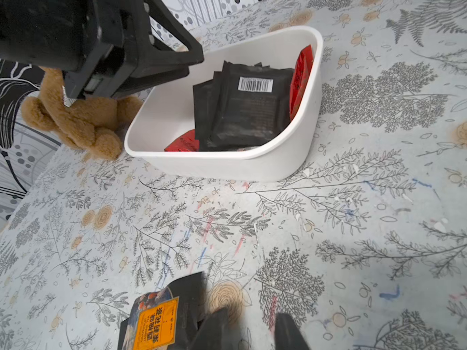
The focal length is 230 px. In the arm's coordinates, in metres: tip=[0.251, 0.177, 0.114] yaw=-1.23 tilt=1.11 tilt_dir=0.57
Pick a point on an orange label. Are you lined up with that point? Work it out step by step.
Orange label: at (154, 327)
Spot straight below the gripper: (306, 343)
Offset right in the image ≈ -0.136 m
Offset up in the image ≈ 0.012 m
Image right, in the arm's axes = (cos(yaw), sin(yaw)) = (cos(-1.23), sin(-1.23)) = (0.334, -0.942)
Image up, in the arm's axes = (-sin(yaw), cos(yaw)) = (0.942, 0.334)
Move = offset right · image right + offset up · image up = -0.136 · (0.334, -0.942) + 0.012 · (0.942, 0.334) = (-0.034, 0.132) m
Goal = tip + move = (0.251, 0.177) + (-0.034, 0.132) = (0.217, 0.309) m
Length of the move = √((-0.034)² + 0.132²) = 0.136 m
Lined up (within 0.02 m)? 0.136 ≥ 0.02, so no
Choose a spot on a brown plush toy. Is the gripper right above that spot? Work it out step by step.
Brown plush toy: at (83, 121)
Spot straight below the gripper: (306, 343)
Offset right in the image ≈ -0.311 m
Offset up in the image ≈ 0.294 m
Image right, in the arm's axes = (cos(yaw), sin(yaw)) = (cos(-1.23), sin(-1.23)) = (0.334, -0.942)
Image up, in the arm's axes = (-sin(yaw), cos(yaw)) = (0.942, 0.334)
Move = offset right · image right + offset up · image up = -0.311 · (0.334, -0.942) + 0.294 · (0.942, 0.334) = (0.173, 0.391) m
Goal = tip + move = (0.251, 0.177) + (0.173, 0.391) = (0.424, 0.568) m
Length of the move = √(0.173² + 0.391²) = 0.428 m
Lined up (within 0.02 m)? 0.428 ≥ 0.02, so no
